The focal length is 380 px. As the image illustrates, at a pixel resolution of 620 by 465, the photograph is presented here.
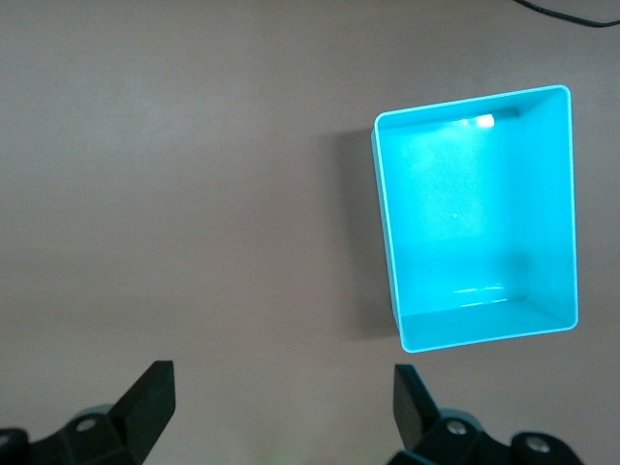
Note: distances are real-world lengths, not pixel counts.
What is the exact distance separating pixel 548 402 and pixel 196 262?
0.637m

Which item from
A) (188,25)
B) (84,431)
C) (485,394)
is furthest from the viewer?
(485,394)

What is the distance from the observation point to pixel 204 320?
611mm

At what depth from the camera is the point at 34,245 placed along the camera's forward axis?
1.944 feet

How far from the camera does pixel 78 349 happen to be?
2.038 ft

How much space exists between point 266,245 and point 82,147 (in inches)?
12.49

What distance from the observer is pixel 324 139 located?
56.3 centimetres

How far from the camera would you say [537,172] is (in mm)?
553

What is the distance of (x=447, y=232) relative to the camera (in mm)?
584

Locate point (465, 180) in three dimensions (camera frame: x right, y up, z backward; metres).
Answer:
(0.234, 0.082, -0.570)

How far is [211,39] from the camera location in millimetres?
541

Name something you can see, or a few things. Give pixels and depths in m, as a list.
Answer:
- teal bin (566,208): 0.494 m

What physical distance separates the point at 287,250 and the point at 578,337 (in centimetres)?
50.2

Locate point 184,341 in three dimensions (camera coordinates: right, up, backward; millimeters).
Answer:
(-211, -178, -618)

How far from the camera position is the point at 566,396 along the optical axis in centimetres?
63.0

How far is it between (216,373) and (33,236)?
0.366m

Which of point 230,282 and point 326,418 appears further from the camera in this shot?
point 326,418

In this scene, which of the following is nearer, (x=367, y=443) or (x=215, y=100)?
(x=215, y=100)
